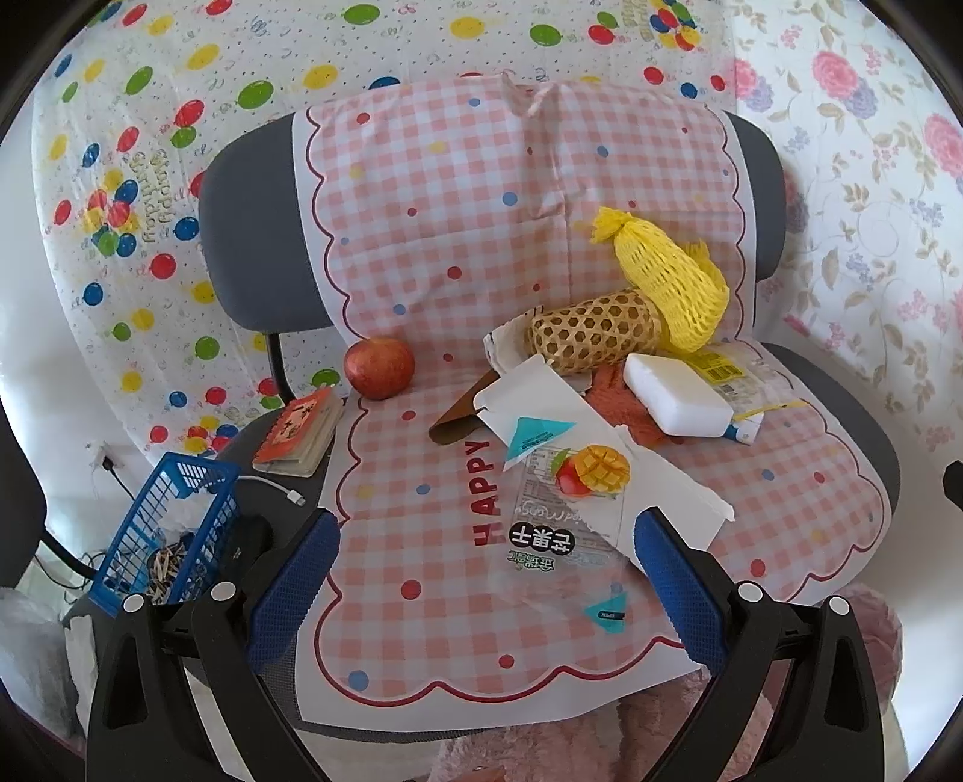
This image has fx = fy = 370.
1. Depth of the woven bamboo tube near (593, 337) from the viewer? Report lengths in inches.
Roughly 14 inches.
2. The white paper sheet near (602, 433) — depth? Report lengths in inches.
It's 11 inches away.
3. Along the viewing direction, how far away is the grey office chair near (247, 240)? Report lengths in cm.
It's about 33 centimetres away.
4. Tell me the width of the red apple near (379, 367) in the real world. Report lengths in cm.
8 centimetres
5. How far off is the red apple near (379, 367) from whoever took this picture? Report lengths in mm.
Approximately 393 millimetres.
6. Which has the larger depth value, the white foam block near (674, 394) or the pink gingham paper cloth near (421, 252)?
The pink gingham paper cloth is deeper.
